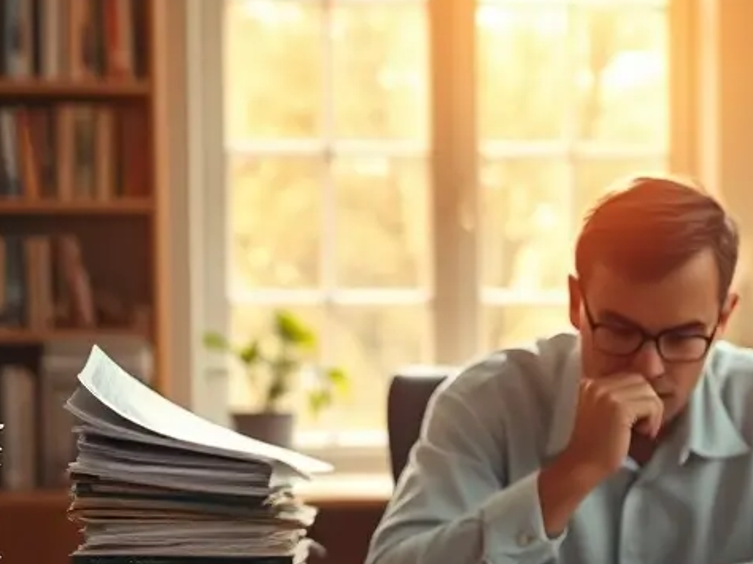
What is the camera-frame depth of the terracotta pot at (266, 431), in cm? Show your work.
Opposite edges: (231, 423), (293, 429)
Physical size across the line of sight ~ 14.7 cm
Size in the image = sqrt((293 - 231)**2 + (429 - 423)**2) = 62 px
Focal length ~ 1770 px
Depth = focal length * physical size / size in the image = 1770 * 14.7 / 62 = 419.7 cm
